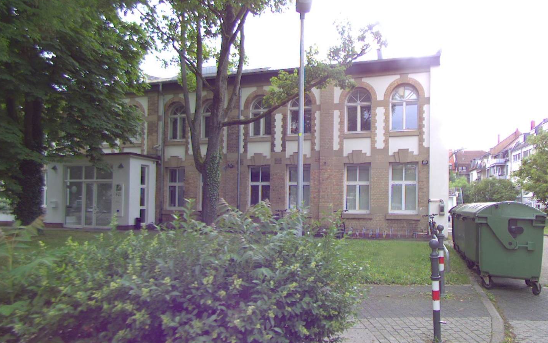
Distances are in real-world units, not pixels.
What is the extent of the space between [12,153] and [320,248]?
9853 mm

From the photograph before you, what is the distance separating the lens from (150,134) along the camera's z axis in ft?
71.4

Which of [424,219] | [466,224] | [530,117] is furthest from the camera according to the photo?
[530,117]

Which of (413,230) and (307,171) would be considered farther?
(307,171)

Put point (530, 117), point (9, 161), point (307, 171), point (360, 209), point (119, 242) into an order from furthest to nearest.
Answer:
point (530, 117)
point (307, 171)
point (360, 209)
point (9, 161)
point (119, 242)

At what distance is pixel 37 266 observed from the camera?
7.22 meters

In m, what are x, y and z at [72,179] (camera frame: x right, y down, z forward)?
(-11.70, 0.46, 23.07)

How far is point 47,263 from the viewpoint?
25.3 ft

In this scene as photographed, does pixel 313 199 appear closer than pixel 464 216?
No

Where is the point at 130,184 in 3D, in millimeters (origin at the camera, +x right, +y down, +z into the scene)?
(-7253, 671, 19841)

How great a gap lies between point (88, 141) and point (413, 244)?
1129 centimetres

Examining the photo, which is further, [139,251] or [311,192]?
[311,192]

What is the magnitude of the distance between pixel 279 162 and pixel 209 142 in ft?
18.8

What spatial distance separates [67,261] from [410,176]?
1415cm

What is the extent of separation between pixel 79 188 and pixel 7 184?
352 inches

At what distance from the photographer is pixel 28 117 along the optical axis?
14.8 metres

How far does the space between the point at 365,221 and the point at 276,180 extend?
4.75 metres

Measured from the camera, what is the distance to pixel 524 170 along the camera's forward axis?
28.6 meters

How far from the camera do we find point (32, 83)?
1286 cm

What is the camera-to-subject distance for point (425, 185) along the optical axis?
53.7 ft

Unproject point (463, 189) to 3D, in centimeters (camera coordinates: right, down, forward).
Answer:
(3929, 342, 7584)

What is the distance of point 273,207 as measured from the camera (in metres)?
18.9

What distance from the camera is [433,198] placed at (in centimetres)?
1610
